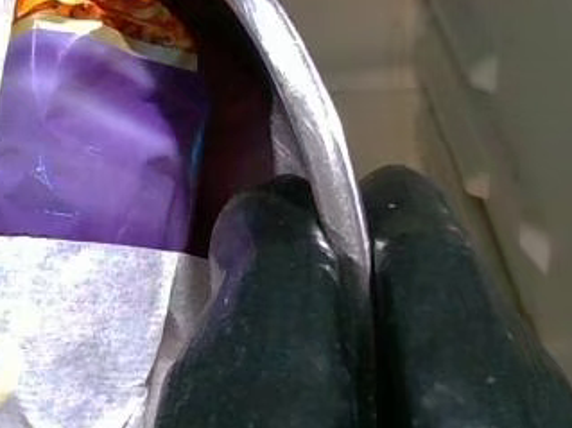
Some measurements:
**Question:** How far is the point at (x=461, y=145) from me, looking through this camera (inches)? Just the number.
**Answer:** 14.3

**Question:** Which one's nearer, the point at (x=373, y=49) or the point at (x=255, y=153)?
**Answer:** point at (x=255, y=153)

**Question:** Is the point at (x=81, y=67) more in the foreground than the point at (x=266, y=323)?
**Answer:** No

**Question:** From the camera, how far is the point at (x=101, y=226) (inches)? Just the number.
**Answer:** 4.5

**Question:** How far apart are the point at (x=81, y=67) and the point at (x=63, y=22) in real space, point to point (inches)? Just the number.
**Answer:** 0.3

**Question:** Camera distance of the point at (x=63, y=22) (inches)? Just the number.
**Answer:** 4.6

